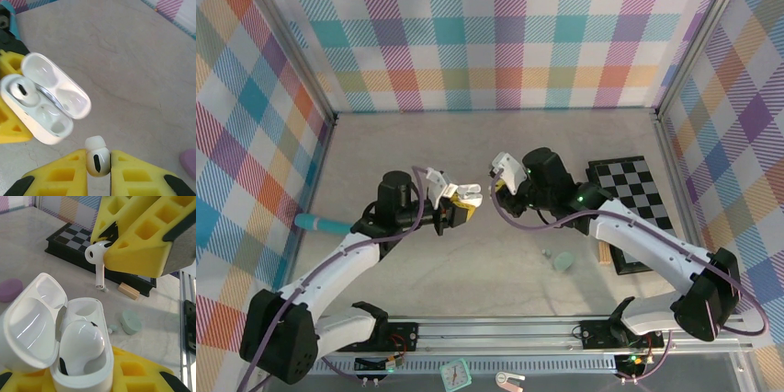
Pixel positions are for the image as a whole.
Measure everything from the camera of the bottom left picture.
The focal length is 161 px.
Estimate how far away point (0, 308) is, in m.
0.326
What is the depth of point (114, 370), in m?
0.061
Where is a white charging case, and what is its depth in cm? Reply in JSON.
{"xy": [82, 382], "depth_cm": 4.7}
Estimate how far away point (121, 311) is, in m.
0.415
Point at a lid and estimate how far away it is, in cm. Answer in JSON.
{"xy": [27, 326], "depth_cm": 5.5}
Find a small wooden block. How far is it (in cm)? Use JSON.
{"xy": [129, 291], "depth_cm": 46.1}
